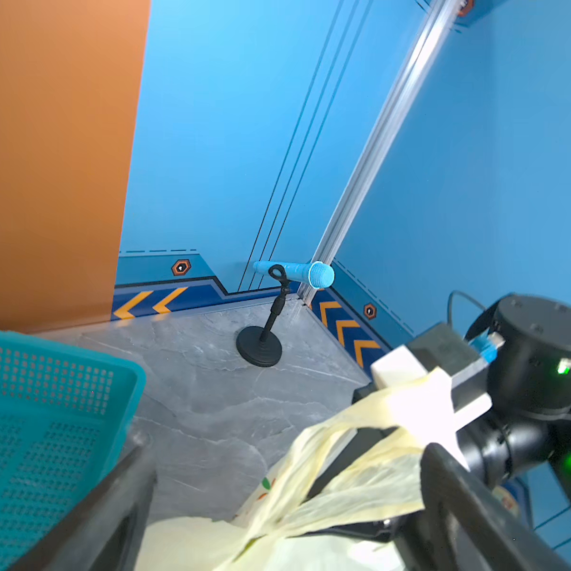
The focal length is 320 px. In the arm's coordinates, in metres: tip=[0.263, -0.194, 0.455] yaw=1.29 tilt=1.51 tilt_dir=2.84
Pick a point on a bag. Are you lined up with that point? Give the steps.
Bag: at (374, 490)
Where the gripper would land, going straight down: below the image
Error right in the image ≈ 0.060 m
Error up in the image ≈ 0.024 m
Image right, in the arm's axes = (cos(yaw), sin(yaw)) = (cos(1.29), sin(1.29)) = (0.277, 0.961)
Image up, in the arm's axes = (-sin(yaw), cos(yaw)) = (-0.961, 0.277)
Move = error right · image right + error up · image up = 0.060 · (0.277, 0.961) + 0.024 · (-0.961, 0.277) = (-0.006, 0.064) m
New position = tip + move = (0.263, -0.194) + (-0.006, 0.064) = (0.257, -0.130) m
Distance to move = √((-0.006)² + 0.064²) = 0.064 m
Lined up (within 0.02 m)? 0.064 ≥ 0.02, so no
